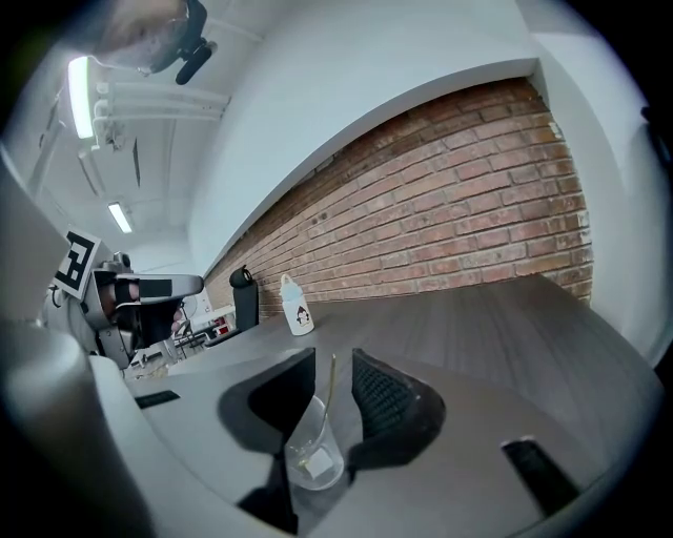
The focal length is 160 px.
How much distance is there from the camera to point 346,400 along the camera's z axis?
0.22m

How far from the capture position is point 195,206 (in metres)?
1.94

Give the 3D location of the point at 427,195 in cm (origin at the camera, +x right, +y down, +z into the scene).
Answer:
(31.9, -26.1, 47.6)

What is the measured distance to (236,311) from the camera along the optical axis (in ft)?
4.29

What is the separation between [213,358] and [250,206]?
86.5 centimetres

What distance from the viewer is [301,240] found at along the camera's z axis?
88.7 cm

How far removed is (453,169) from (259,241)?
1.26m

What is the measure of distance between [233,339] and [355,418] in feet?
2.37

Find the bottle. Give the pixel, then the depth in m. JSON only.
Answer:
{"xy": [297, 307], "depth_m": 0.519}

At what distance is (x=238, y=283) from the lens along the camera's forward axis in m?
1.24

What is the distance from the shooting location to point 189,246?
269.8 cm

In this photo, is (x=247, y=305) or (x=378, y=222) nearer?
(x=378, y=222)

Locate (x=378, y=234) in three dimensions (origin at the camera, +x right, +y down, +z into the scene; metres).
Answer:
(0.172, -0.147, 0.619)

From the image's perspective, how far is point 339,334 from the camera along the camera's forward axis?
46.2 centimetres

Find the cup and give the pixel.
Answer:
[314,454]

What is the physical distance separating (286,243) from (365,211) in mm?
558

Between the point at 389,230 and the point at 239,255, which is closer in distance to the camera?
the point at 389,230

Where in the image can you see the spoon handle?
(330, 394)

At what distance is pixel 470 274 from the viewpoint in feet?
1.46

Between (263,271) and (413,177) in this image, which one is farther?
(263,271)
